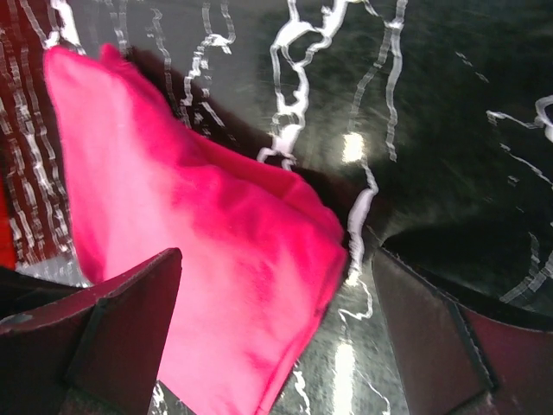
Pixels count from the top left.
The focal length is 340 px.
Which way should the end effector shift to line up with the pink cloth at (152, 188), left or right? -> Left.
